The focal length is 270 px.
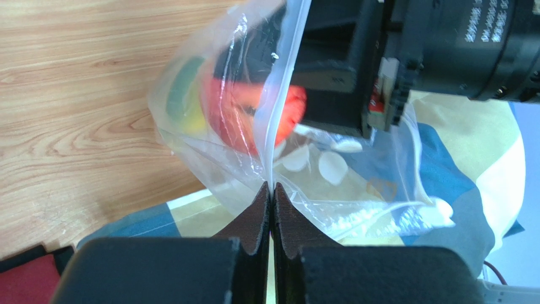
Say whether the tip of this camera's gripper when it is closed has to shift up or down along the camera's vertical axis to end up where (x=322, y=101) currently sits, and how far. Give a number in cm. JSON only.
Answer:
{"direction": "up", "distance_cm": 5.5}

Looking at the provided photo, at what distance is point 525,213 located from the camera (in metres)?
0.60

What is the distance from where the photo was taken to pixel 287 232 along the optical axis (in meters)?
0.08

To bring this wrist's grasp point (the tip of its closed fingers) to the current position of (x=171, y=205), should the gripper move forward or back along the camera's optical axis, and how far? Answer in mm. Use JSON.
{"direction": "forward", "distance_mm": 117}

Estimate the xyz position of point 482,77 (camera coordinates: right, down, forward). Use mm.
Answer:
(101, -37, 131)

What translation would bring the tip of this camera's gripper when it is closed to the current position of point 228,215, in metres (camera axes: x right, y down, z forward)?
(-0.045, 0.042, 0.127)

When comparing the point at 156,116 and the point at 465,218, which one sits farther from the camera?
the point at 465,218

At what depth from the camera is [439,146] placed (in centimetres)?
37.5

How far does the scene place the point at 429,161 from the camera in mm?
353

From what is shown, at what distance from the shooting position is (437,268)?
0.03 m

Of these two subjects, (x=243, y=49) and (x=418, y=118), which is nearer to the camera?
(x=243, y=49)

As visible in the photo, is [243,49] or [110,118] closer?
[243,49]

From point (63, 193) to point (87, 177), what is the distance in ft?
0.08

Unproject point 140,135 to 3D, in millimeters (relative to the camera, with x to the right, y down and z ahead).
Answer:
(-148, -21, 303)

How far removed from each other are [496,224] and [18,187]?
591mm

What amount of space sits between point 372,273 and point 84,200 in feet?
1.06

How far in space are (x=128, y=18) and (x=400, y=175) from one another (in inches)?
14.08

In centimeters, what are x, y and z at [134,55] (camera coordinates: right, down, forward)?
(-15.2, -10.8, 29.8)

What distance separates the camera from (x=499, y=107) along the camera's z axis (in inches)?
17.37

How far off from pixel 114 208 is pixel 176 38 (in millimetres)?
204

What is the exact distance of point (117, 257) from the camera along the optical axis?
3.2cm

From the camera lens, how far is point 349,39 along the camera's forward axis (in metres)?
0.13

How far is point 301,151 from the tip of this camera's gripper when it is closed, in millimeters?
191

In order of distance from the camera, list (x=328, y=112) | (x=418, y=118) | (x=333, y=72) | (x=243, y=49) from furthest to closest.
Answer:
(x=418, y=118)
(x=328, y=112)
(x=243, y=49)
(x=333, y=72)

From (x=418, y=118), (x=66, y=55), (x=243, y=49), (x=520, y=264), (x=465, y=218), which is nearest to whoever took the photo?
(x=243, y=49)

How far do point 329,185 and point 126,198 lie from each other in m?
0.23

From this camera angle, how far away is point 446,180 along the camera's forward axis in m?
0.35
